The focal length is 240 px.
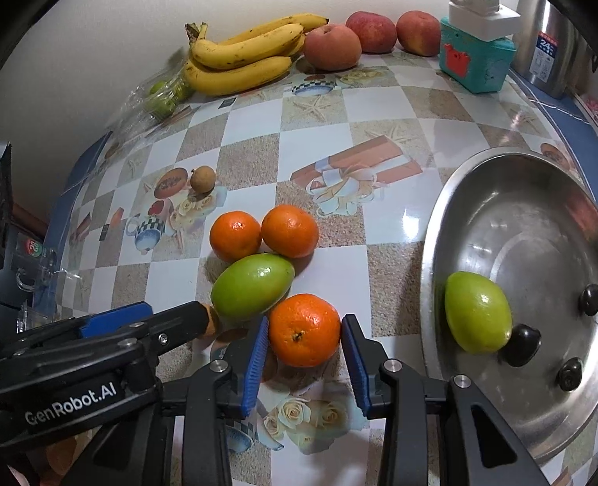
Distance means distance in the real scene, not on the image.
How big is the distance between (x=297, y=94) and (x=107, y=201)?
12.27 inches

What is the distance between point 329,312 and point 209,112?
0.297 m

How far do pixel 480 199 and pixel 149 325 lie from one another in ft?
0.706

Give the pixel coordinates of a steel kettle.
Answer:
(545, 42)

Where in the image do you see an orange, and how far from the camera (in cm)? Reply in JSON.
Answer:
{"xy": [304, 329], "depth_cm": 10.8}

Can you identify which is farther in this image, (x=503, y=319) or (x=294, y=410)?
(x=294, y=410)

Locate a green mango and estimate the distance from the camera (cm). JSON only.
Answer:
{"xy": [251, 291], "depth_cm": 13.4}

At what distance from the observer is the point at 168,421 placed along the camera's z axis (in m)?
0.055

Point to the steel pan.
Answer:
(510, 210)

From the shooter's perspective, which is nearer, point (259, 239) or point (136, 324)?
point (136, 324)

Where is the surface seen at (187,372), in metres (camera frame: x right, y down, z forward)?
(-0.089, 0.101, 0.154)

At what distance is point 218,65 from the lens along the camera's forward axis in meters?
0.246

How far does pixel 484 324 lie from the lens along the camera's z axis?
9.1 centimetres

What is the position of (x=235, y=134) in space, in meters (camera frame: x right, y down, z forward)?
(-0.069, -0.119, 0.235)

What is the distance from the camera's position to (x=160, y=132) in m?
0.297

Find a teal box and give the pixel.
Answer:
(475, 64)

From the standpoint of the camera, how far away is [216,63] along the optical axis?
242mm

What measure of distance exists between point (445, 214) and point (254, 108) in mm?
233

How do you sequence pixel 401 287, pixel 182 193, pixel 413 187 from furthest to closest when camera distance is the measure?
pixel 182 193 > pixel 413 187 > pixel 401 287

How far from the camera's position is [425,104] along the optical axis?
0.629 ft

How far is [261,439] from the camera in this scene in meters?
0.123

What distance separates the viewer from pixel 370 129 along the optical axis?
0.193 m
